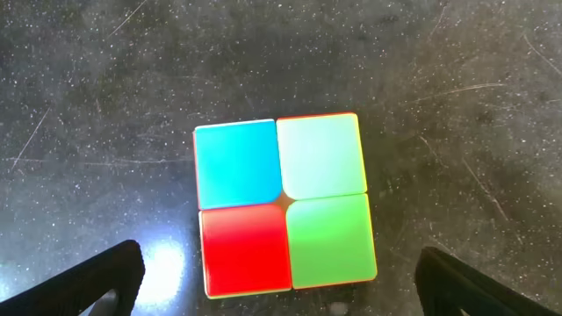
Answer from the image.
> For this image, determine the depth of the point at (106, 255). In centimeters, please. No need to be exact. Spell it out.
Eight centimetres.
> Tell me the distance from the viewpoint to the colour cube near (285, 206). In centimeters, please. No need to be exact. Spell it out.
Nine centimetres.
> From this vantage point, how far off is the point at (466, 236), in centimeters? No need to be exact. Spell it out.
Thirteen centimetres.
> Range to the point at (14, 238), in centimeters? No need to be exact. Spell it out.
Thirteen centimetres.
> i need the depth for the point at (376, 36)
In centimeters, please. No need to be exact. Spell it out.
Fourteen centimetres.
